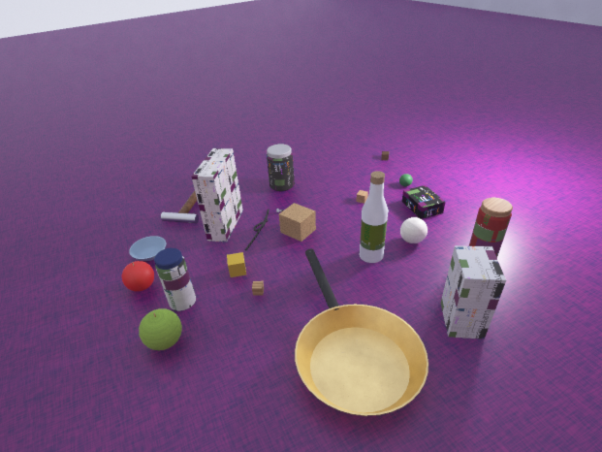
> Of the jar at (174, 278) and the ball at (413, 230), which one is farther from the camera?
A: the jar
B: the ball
B
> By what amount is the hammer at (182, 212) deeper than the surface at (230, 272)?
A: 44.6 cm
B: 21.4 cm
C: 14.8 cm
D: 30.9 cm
B
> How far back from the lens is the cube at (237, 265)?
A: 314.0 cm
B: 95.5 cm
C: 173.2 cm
B
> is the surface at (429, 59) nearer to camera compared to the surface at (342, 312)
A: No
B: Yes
A
